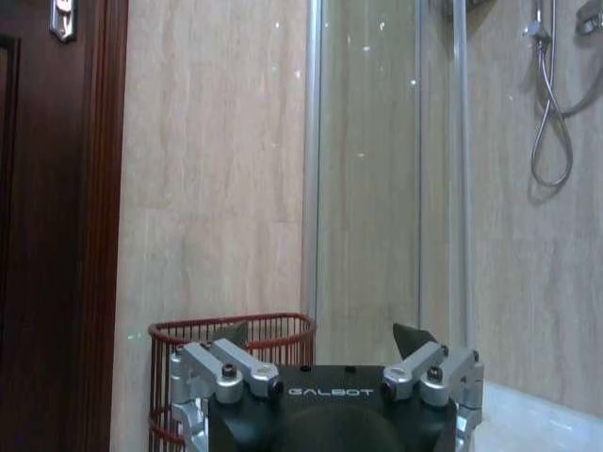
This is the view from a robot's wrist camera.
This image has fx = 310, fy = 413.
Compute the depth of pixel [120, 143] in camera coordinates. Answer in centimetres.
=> 66.1 cm.
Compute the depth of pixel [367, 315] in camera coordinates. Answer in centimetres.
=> 79.7 cm.
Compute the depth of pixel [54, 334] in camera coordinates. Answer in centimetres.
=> 67.9 cm.
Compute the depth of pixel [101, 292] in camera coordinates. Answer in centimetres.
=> 65.5 cm.
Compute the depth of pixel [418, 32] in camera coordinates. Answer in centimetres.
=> 71.7 cm.
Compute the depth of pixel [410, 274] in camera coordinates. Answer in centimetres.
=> 70.0 cm.
